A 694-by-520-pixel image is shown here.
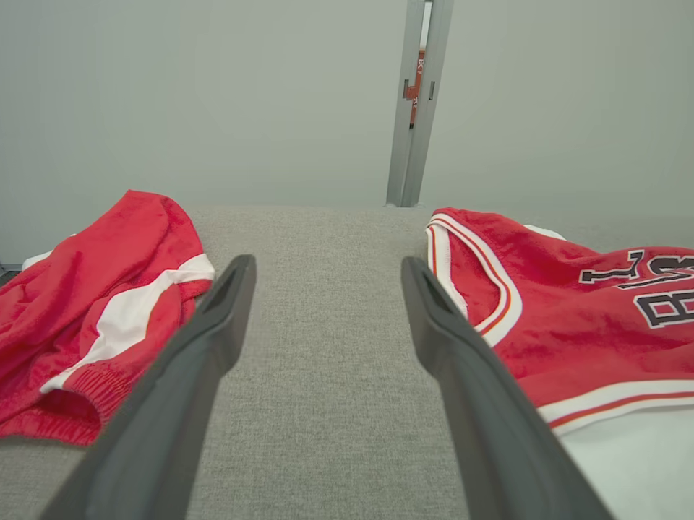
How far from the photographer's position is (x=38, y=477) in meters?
0.175

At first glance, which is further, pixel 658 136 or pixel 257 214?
pixel 658 136

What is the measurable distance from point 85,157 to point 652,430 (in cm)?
93.2

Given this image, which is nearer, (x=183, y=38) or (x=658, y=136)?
(x=183, y=38)

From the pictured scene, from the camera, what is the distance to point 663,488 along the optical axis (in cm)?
18.6

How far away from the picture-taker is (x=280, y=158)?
74.0 centimetres

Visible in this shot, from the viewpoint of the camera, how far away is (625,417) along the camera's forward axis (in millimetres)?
217

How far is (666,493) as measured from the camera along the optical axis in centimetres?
18.4

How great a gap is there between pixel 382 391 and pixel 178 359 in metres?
0.187

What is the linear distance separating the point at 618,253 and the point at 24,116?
0.988 meters

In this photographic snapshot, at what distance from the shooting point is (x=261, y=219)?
1.405 ft

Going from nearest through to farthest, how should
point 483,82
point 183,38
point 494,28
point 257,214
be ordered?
point 257,214, point 183,38, point 494,28, point 483,82

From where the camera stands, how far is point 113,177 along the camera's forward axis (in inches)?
28.37

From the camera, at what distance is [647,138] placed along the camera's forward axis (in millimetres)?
789

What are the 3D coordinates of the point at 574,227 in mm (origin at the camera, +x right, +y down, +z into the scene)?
(284, -42, 459)

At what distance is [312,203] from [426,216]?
1.270 ft

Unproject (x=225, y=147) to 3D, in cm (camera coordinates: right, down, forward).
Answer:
(-25.6, -23.8, 71.5)
